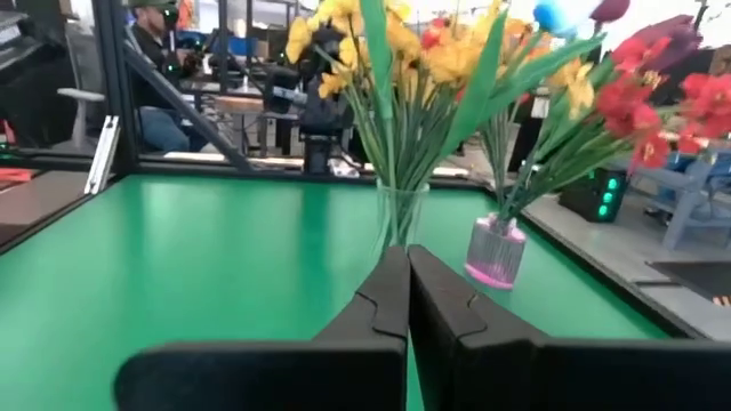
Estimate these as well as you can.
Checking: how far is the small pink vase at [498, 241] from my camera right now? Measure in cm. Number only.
44.0

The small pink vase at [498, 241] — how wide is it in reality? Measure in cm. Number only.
6.6

